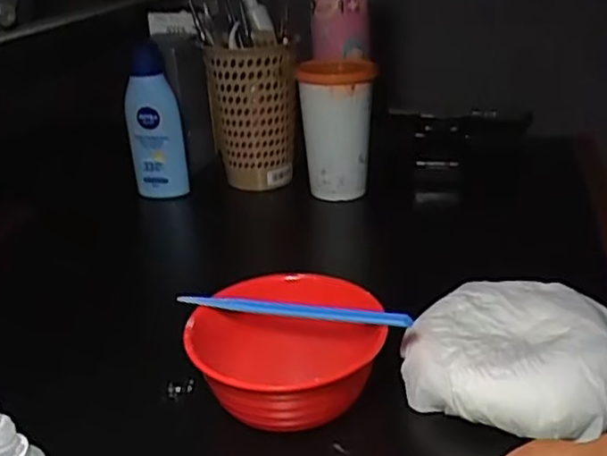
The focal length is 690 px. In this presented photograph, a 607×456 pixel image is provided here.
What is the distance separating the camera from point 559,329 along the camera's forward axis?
1.268 feet

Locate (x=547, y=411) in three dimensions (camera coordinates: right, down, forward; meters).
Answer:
(0.124, 0.094, 0.344)

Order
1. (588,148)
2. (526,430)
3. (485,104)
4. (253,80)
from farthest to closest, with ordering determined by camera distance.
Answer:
(485,104) → (588,148) → (253,80) → (526,430)

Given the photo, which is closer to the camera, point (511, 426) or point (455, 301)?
point (511, 426)

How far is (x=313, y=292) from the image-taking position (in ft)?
1.423

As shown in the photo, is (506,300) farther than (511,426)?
Yes

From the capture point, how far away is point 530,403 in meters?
0.348

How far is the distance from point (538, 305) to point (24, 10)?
450 mm

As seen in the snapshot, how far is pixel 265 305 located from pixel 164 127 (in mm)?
321

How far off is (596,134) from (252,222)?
451 millimetres

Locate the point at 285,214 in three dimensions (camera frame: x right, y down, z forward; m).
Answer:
(-0.019, -0.014, 0.704)

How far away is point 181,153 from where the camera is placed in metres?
0.677

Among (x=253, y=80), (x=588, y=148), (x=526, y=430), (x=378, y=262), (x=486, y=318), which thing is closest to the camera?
(x=526, y=430)

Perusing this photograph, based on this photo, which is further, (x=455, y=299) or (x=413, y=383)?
(x=455, y=299)

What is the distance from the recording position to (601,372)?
355 mm

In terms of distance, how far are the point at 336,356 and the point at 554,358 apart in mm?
123

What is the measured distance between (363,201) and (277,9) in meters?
0.228

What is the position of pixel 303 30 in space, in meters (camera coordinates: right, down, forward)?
(0.000, -0.202, 0.705)

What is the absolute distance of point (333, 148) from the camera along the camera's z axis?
645mm

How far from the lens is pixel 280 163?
69.8 centimetres

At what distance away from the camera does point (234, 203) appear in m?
0.711

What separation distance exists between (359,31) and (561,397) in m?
0.467

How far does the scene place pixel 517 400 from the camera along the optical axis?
1.150 feet
